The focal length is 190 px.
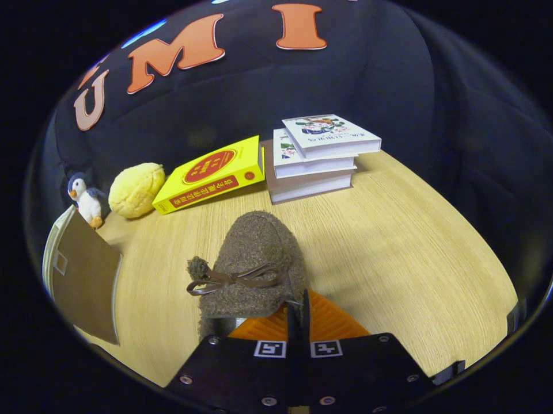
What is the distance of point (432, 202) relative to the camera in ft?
0.891

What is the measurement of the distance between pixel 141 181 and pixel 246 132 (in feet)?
1.208

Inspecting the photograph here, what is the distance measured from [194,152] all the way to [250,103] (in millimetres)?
267

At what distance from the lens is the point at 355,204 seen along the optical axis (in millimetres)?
311

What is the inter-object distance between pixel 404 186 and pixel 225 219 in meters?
0.367

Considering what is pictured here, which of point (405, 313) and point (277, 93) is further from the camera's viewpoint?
point (277, 93)

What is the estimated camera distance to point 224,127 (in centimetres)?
55.3

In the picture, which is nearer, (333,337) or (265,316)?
(333,337)

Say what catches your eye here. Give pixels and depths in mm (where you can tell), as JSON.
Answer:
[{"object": "yellow round plush bun", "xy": [136, 190]}, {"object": "thin brown bow", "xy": [234, 279], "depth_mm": 125}, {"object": "small penguin toy", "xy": [84, 198]}, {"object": "light wooden table", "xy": [398, 253], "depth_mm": 210}, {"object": "yellow book", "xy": [211, 172], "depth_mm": 375}, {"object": "fuzzy brown shoe", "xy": [254, 259]}]

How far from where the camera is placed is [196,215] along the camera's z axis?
0.374 metres

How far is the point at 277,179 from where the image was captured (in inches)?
13.91

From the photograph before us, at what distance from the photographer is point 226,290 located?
0.117m

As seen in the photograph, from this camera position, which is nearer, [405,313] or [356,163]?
[405,313]

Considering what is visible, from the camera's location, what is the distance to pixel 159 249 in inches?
12.07

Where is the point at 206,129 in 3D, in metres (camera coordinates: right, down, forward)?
(-0.238, -0.292, 0.548)

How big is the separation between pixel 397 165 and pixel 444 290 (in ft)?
1.240

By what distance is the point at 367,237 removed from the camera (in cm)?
24.5

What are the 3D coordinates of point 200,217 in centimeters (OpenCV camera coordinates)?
(-15.6, 2.3, 36.4)
